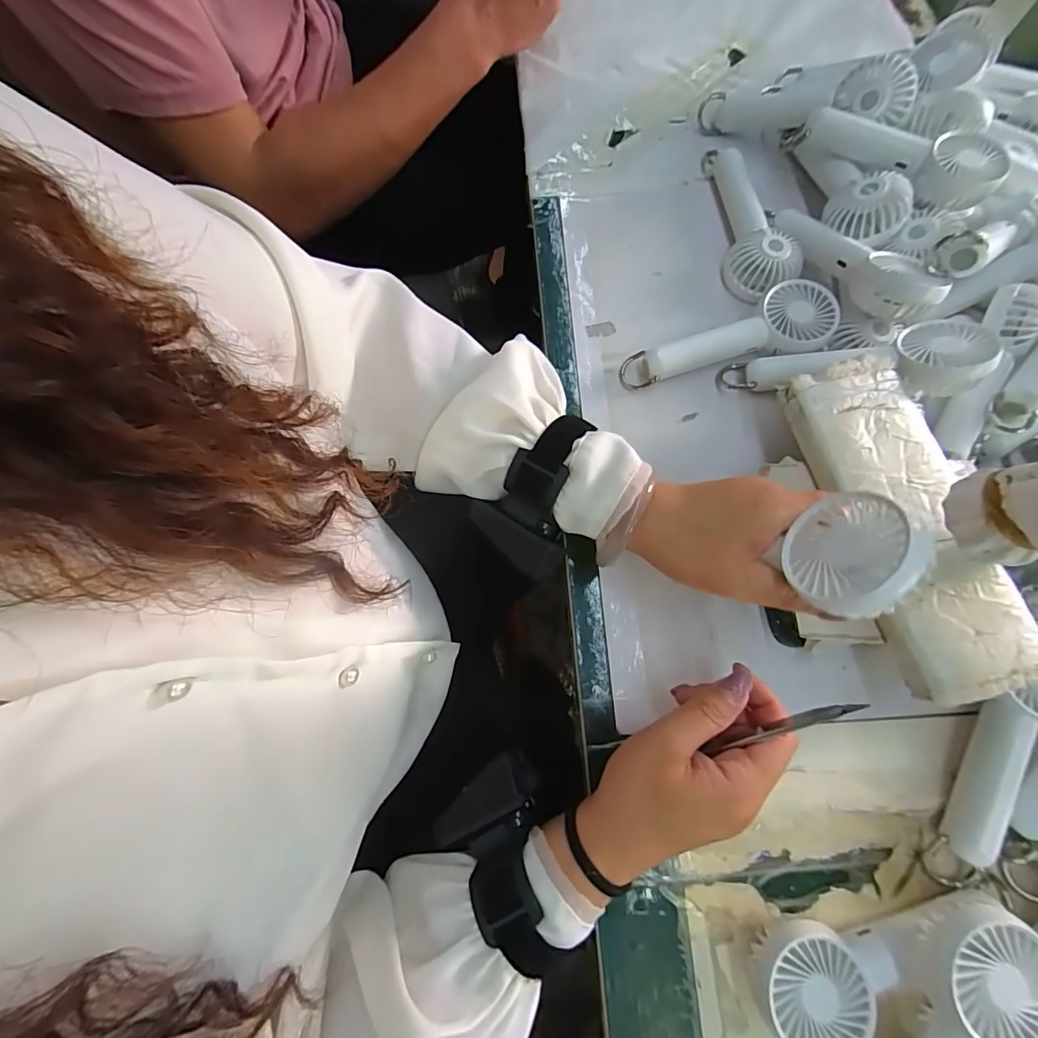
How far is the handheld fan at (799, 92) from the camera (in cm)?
40.5
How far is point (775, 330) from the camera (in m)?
0.346
